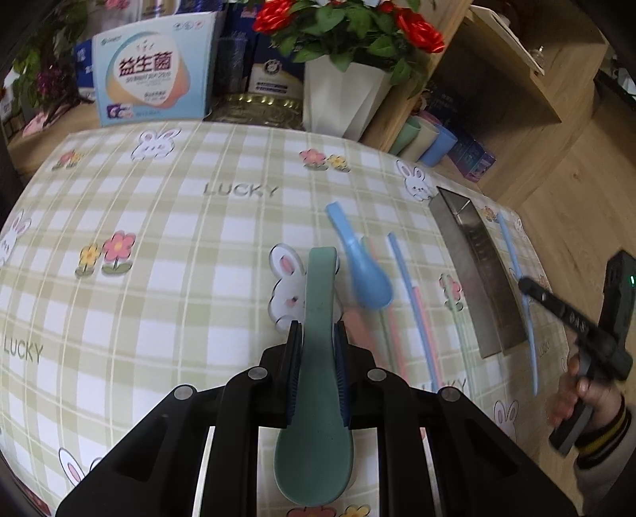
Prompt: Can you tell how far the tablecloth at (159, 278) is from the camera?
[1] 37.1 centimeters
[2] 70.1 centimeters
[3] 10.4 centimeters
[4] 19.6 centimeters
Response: [4]

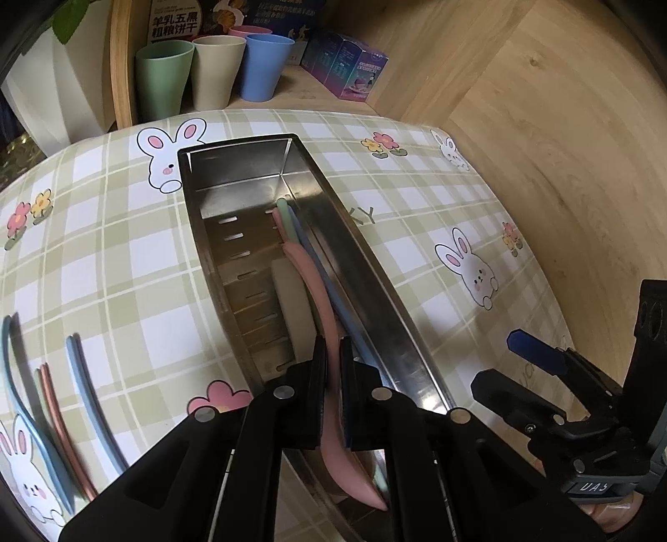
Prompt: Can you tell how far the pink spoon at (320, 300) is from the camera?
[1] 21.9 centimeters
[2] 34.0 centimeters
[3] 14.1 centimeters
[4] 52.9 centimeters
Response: [3]

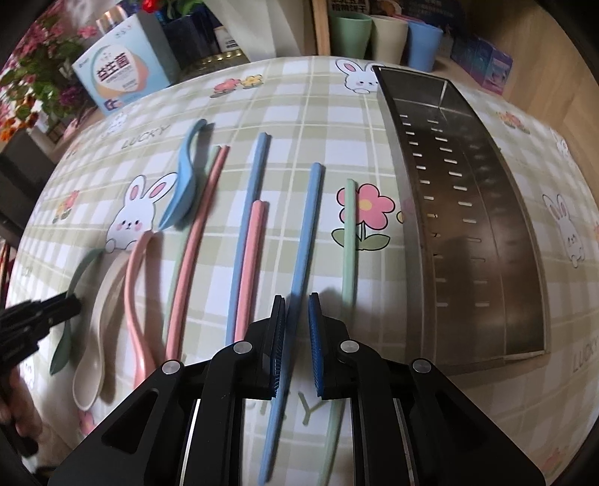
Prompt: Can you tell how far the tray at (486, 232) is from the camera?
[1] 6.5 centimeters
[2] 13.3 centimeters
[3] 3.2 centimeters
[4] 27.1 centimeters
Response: [2]

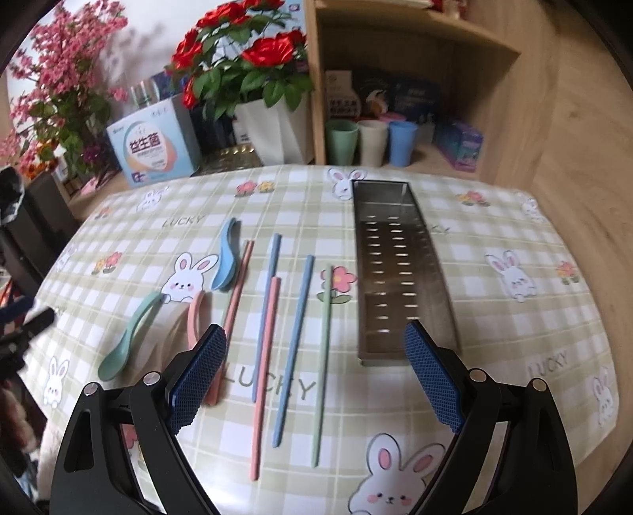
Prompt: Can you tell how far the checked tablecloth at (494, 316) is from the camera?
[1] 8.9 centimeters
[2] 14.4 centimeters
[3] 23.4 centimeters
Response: [3]

